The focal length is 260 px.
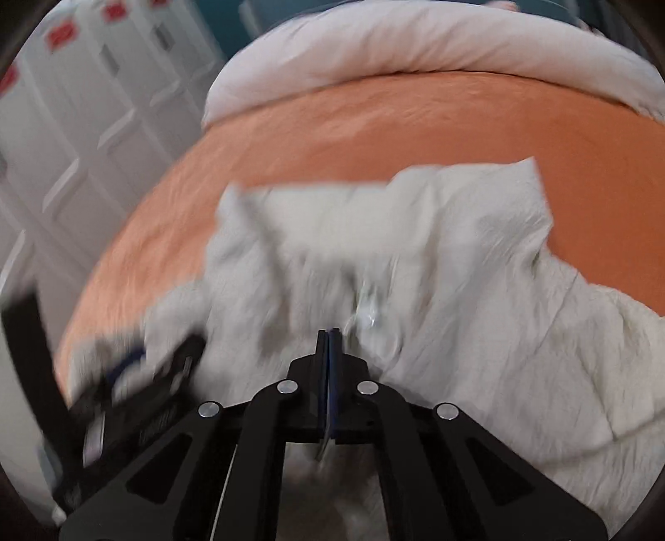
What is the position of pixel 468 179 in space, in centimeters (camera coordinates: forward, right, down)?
(15.3, 9.5, -6.4)

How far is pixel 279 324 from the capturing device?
0.143 m

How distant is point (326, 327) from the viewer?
0.450 ft

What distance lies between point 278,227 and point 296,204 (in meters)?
0.026

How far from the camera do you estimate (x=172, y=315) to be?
0.177 meters

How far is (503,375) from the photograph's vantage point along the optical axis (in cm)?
8.9

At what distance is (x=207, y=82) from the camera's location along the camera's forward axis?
124.0cm

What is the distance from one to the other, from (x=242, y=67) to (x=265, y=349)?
0.780m

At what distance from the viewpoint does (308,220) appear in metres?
0.187

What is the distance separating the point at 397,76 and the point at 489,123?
343 millimetres

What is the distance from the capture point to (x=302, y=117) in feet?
1.411

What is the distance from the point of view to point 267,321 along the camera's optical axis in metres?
0.142

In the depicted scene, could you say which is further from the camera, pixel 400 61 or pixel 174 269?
pixel 400 61

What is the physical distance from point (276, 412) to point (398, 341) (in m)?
0.071

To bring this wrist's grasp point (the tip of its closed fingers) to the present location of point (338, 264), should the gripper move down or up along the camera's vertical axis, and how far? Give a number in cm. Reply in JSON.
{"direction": "up", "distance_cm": 4.0}

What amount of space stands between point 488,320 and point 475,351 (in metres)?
0.017

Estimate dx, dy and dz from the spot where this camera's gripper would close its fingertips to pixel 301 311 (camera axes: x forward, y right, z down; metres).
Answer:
(0.015, -0.018, -0.013)

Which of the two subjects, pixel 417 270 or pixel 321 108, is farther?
pixel 321 108

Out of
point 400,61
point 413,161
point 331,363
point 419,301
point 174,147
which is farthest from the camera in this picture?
point 174,147

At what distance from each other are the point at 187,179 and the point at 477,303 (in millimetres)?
556

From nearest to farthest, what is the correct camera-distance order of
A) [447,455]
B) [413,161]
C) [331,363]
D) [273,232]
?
1. [447,455]
2. [331,363]
3. [273,232]
4. [413,161]

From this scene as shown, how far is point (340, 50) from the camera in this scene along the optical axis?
425 millimetres

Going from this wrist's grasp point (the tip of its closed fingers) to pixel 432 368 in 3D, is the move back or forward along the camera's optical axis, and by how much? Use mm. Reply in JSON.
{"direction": "back", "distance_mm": 25}

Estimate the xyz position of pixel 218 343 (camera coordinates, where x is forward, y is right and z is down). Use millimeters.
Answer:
(147, -72, 46)

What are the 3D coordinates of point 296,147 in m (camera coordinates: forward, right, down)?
(0.338, -0.051, -0.178)

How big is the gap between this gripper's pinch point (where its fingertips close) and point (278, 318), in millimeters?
37
